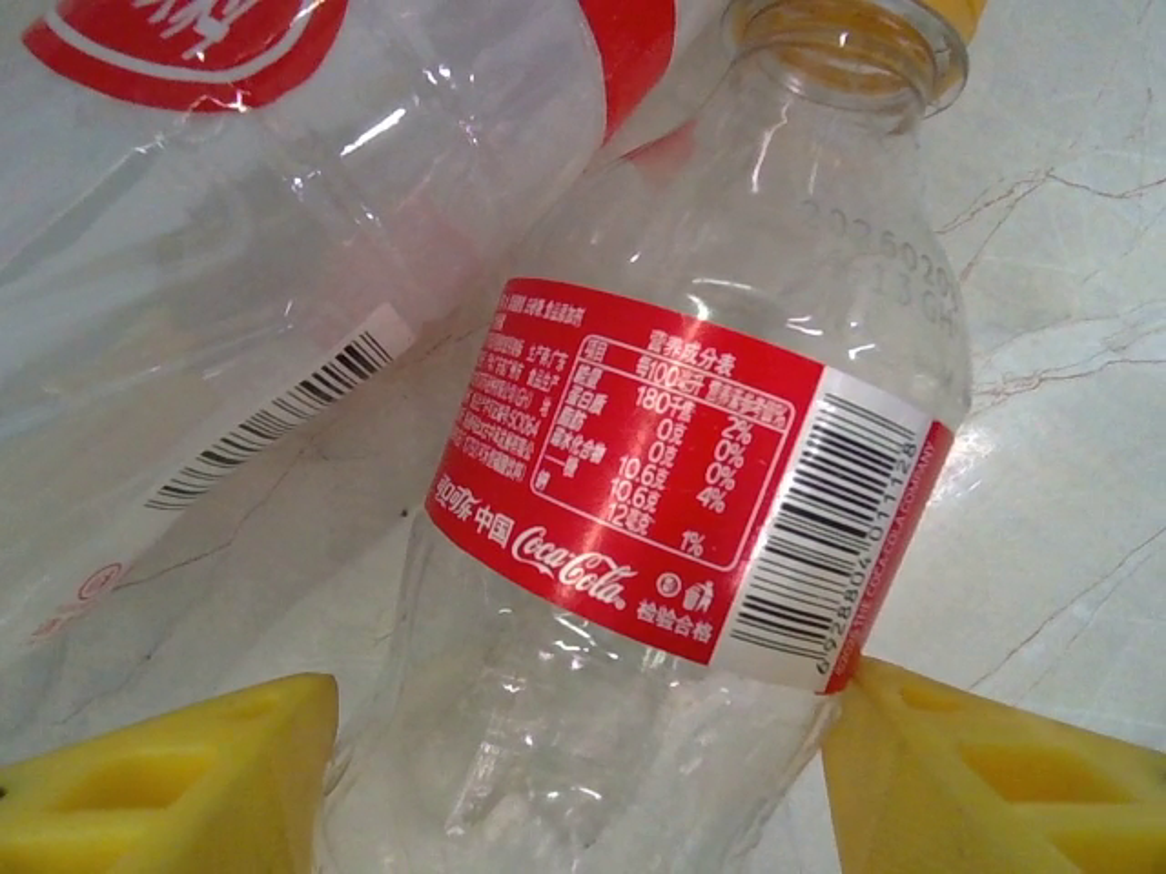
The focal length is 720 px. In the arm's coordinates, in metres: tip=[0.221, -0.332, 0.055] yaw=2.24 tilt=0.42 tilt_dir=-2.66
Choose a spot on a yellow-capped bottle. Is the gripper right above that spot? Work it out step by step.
Yellow-capped bottle: pixel (675, 456)
Spot straight below the gripper: (578, 709)
Offset right in the picture ≈ 0.007 m
Offset up in the picture ≈ 0.034 m
Picture right, in the arm's axes = (cos(yaw), sin(yaw)) = (cos(2.24), sin(2.24)) = (-0.620, 0.784)
Picture up, in the arm's axes = (-sin(yaw), cos(yaw)) = (-0.784, -0.620)
Move = offset right × picture right + offset up × picture up = 0.007 × (-0.620, 0.784) + 0.034 × (-0.784, -0.620) = (-0.031, -0.016) m
Goal = tip + move = (0.221, -0.332) + (-0.031, -0.016) = (0.190, -0.348) m
Distance to move = √((-0.031)² + (-0.016)²) = 0.035 m
Lined up (within 0.02 m)? 0.035 ≥ 0.02, so no
